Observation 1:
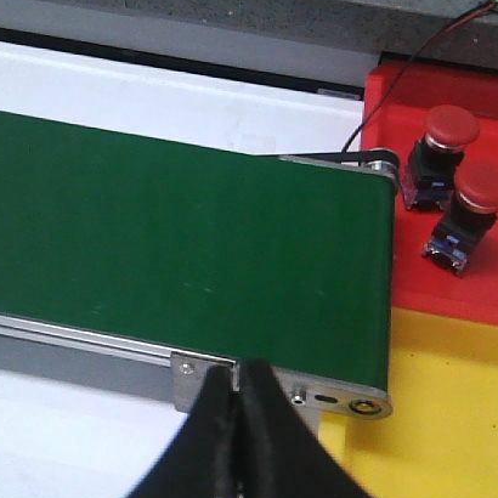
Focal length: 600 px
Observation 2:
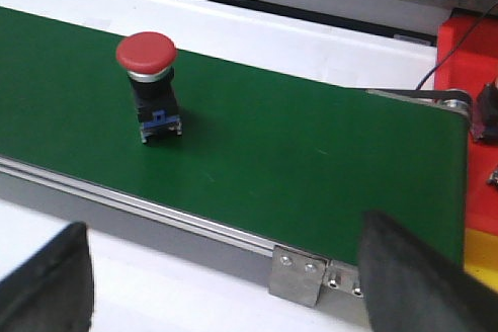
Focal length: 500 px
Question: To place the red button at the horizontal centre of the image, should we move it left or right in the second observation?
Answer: Right

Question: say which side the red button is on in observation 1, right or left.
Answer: Right

